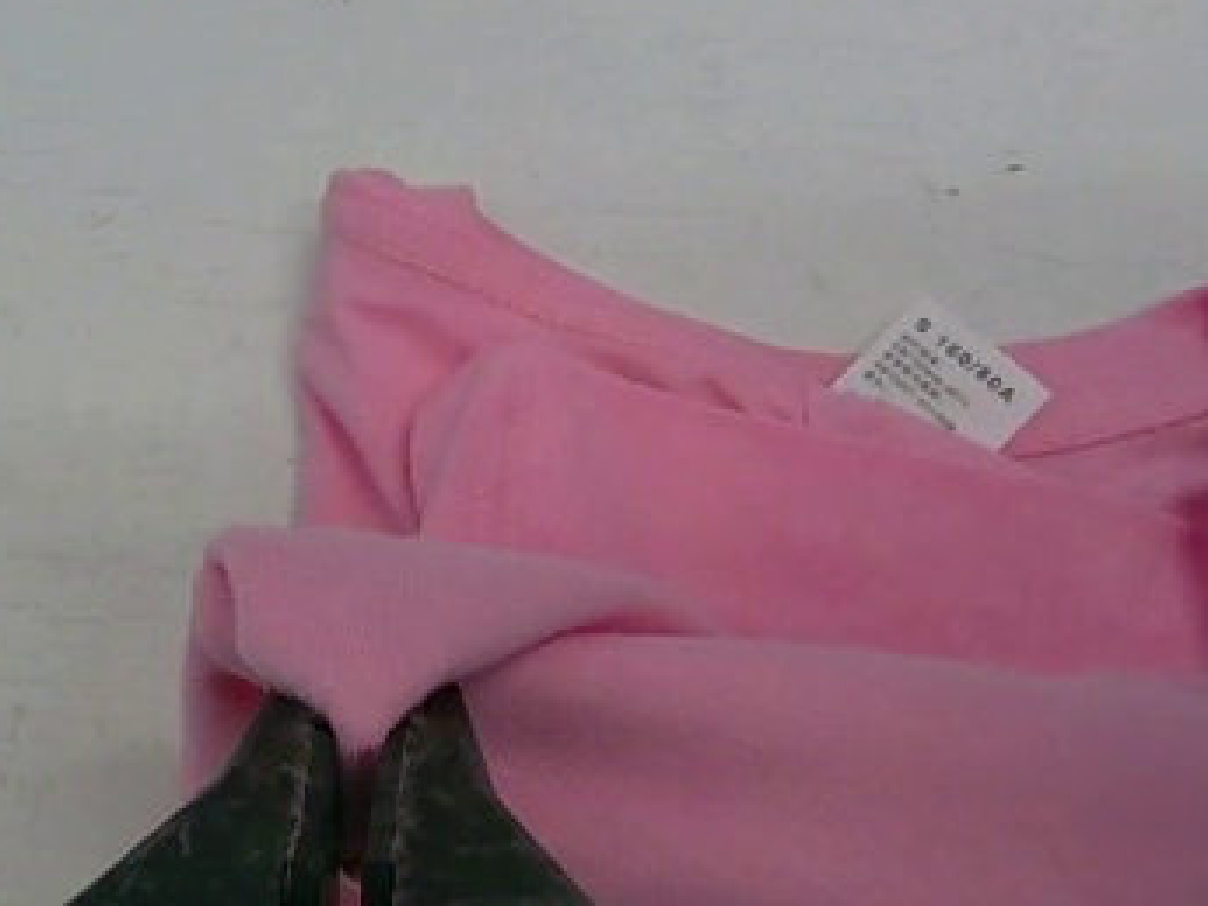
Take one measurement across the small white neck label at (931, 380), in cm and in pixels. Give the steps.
Physical span ≈ 3.2 cm
Edges: (875, 339), (1014, 440)
Span in pixels = √((1014 − 875)² + (440 − 339)²) = 172 px
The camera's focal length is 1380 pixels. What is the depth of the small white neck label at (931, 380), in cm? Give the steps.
Distance from the camera = focal length × physical span ÷ span in pixels = 1380 × 3.2 ÷ 172 = 25.7 cm
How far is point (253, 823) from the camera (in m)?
0.10
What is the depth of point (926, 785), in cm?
15.4
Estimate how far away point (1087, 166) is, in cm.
28.7
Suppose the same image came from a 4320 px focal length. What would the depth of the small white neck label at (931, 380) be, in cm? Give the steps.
Distance from the camera = focal length × physical span ÷ span in pixels = 4320 × 3.2 ÷ 172 = 80.4 cm
